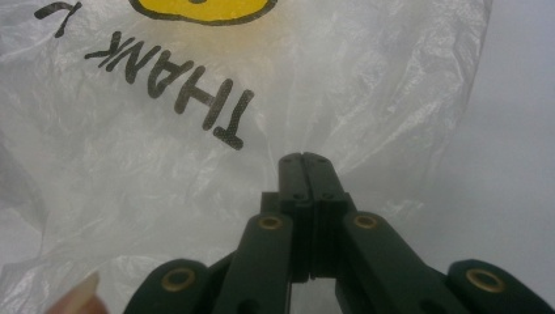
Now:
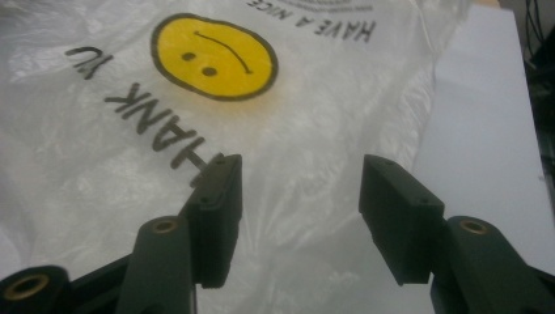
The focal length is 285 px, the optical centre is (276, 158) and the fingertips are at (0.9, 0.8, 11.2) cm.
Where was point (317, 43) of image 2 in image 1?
out of view
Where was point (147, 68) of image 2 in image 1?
[125, 12]
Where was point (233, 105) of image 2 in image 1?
[234, 28]
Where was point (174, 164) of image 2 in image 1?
[179, 107]
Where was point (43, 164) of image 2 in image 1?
[53, 143]
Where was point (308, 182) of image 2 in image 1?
[340, 97]
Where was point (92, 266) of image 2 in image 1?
[107, 238]
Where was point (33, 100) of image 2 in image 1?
[15, 76]
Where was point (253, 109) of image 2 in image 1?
[259, 27]
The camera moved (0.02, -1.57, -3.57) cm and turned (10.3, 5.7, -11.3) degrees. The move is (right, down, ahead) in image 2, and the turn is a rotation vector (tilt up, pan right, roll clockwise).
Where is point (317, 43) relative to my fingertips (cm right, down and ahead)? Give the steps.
In image 1: out of view, so can't triangulate
Estimated depth ≈ 26.1 cm
Right of the camera = (x - centre x) × depth / focal length = (317 - 276) × 26.1 / 285 = 3.8 cm
Down from the camera = (y - centre y) × depth / focal length = (43 - 158) × 26.1 / 285 = -10.5 cm
Offset = (right, down, depth) - fingertips = (3.8, -10.5, 26.1) - (0.9, 0.8, 11.2) = (2.9, -11.3, 14.9) cm
Between the fingers? no
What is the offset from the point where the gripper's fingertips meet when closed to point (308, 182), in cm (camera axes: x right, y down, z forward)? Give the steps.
In image 1: (340, 97)
Lens distortion: small
With the camera's turn undone = (340, 97) rotated by (-10.3, -5.7, 11.3) degrees = (315, 160)
Disparity in y = 160 - 182 = -22 px
Pixels from centre = 160 - 158 = 2 px
Depth = (focal length × move down - pixels from centre × move ahead) / disparity = (285 × (-1.57) - 2 × (-3.57)) / (-22) = (-447.45 - (-7.14)) / (-22) = -440.31 / (-22) = 20.0 cm
Right of the camera = (x - centre x) × depth / focal length = (308 - 276) × 20.0 / 285 = 2.2 cm
Down from the camera = (y - centre y) × depth / focal length = (182 - 158) × 20.0 / 285 = 1.7 cm
Offset = (right, down, depth) - fingertips = (2.2, 1.7, 20.0) - (0.9, 0.8, 11.2) = (1.3, 0.9, 8.8) cm
Between the fingers? no
